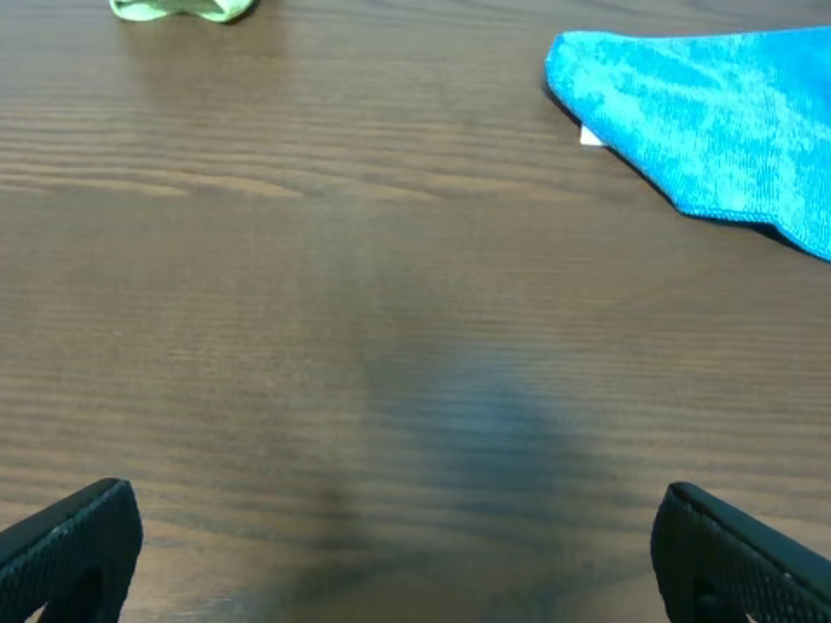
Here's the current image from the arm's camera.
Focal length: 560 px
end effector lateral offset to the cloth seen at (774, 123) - right 231 mm
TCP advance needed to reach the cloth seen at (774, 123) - 283 mm
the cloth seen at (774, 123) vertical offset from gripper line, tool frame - up 27 mm
